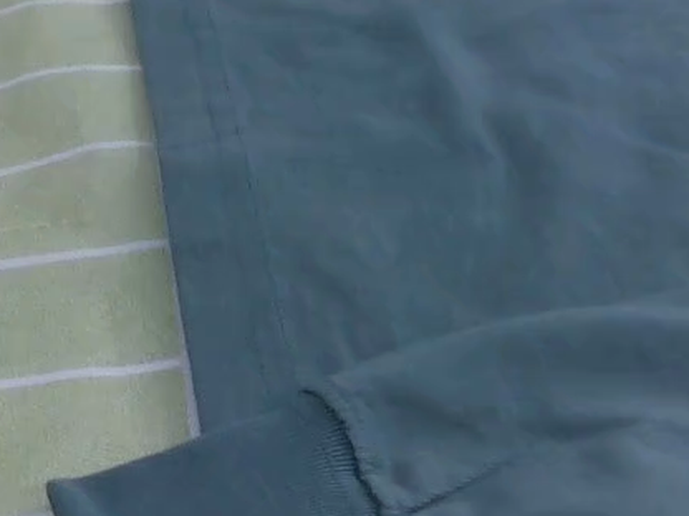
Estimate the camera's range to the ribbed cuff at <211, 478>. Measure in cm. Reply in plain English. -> The distance between the lens and the ribbed cuff at <211, 478> is 28.7 centimeters.
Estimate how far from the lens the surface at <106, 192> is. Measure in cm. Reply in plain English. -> Seen from the camera, the surface at <106, 192> lies at a depth of 36.1 centimeters.
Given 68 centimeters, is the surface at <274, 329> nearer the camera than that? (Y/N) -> Y
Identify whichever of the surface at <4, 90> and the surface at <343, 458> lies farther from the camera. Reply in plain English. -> In this photo, of the surface at <4, 90> and the surface at <343, 458>, the more distant one is the surface at <4, 90>.
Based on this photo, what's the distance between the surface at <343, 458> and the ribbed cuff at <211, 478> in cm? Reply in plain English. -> The vector from the surface at <343, 458> to the ribbed cuff at <211, 478> has a length of 2.6 centimeters.
